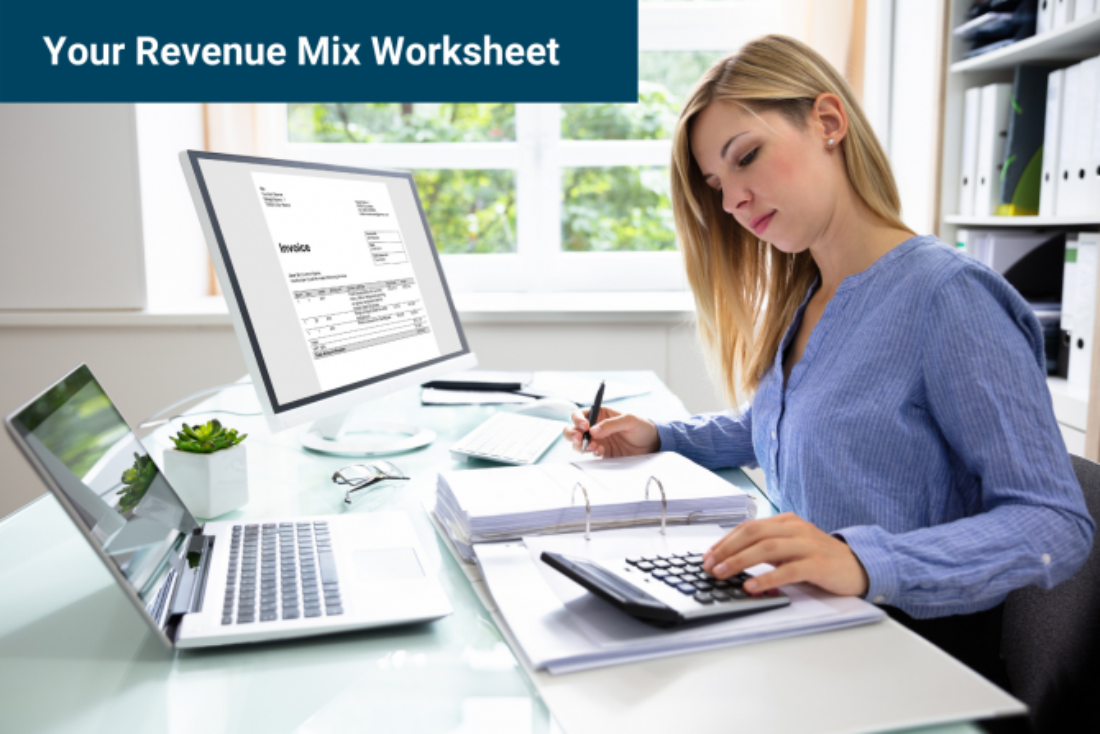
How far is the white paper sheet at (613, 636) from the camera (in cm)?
62.9
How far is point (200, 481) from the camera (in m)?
0.945
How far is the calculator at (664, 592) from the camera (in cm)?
65.2
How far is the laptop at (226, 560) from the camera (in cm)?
70.9
